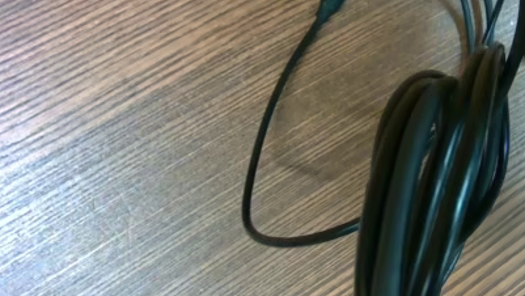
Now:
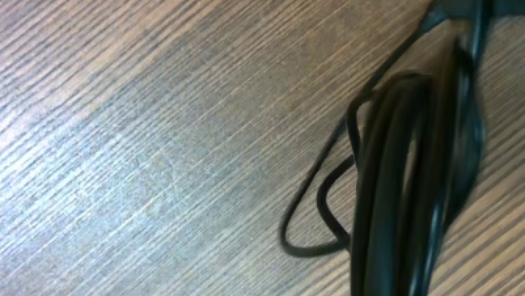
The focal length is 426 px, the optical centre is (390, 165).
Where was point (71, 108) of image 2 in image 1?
[30, 145]
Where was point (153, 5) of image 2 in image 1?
[137, 57]
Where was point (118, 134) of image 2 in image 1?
[77, 176]
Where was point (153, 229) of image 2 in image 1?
[99, 275]
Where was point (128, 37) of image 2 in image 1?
[106, 83]
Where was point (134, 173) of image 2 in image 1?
[87, 216]
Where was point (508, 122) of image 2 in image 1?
hidden
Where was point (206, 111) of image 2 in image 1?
[174, 162]
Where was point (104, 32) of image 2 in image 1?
[81, 75]
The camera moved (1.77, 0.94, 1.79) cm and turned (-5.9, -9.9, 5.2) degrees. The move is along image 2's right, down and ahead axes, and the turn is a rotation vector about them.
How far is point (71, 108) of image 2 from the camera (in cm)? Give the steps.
Match in image 1: (30, 145)
Lens distortion: too large to triangulate
Estimated depth ~ 18.2 cm
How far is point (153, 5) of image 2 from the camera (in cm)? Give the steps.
Match in image 1: (137, 57)
Lens distortion: small
With the camera's turn undone = (137, 57) rotated by (5.9, 9.9, -5.2) degrees = (213, 39)
Shift in x = 213 - 153 = 60 px
Pixels from centre = 213 - 390 = -177 px
Depth = (focal length * move right - pixels from centre * move ahead) / shift = (426 * 1.77 - (-177) * 1.79) / 60 = (754.02 - (-316.83)) / 60 = 1070.85 / 60 = 17.8 cm
